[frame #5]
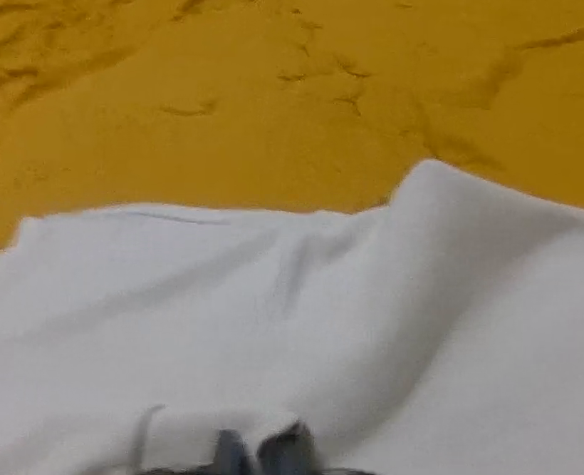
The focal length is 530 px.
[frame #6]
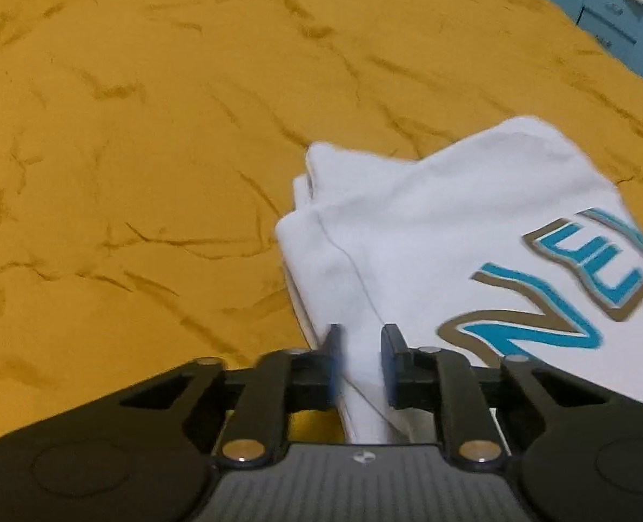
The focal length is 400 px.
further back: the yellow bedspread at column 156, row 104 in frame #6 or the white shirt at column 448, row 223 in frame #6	the yellow bedspread
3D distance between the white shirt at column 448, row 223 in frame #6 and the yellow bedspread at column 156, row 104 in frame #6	27.9 centimetres
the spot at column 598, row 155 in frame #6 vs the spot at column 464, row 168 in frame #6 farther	the spot at column 598, row 155 in frame #6
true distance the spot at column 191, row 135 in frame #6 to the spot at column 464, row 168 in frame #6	21.3 centimetres
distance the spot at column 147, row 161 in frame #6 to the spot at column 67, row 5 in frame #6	65.6 centimetres
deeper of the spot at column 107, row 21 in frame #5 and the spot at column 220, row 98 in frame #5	the spot at column 107, row 21 in frame #5
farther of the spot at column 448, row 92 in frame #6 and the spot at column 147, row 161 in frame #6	the spot at column 448, row 92 in frame #6
